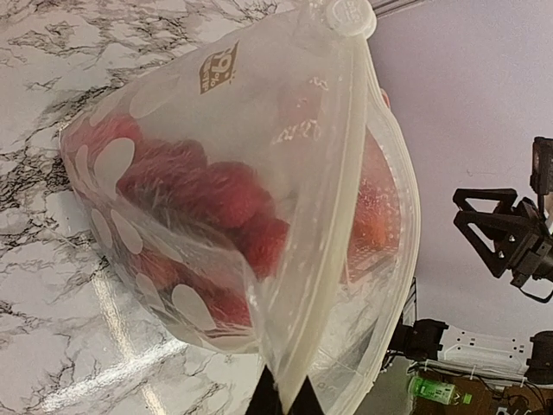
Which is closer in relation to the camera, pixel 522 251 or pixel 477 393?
pixel 522 251

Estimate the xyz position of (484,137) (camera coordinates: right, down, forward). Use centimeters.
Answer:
(45.4, -17.1, 53.2)

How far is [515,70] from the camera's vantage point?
0.438m

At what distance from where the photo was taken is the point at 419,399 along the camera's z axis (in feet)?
2.625

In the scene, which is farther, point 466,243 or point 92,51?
point 466,243

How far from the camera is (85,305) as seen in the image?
0.722 ft

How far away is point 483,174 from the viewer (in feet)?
1.822

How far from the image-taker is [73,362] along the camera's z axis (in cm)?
20.2

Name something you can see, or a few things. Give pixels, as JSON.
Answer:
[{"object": "zip-top bag", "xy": [216, 173]}]

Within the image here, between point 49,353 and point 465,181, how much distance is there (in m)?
0.785

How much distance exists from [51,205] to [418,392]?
1005mm

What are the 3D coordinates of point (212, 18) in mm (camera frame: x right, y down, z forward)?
(-92, -258, 322)

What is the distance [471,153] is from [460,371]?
2.056 ft

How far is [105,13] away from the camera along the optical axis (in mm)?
225

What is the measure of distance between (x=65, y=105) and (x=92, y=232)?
0.124 m

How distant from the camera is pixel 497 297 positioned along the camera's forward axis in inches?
22.76

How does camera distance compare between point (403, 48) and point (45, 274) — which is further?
point (403, 48)

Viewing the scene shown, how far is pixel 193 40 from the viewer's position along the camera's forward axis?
30.4cm
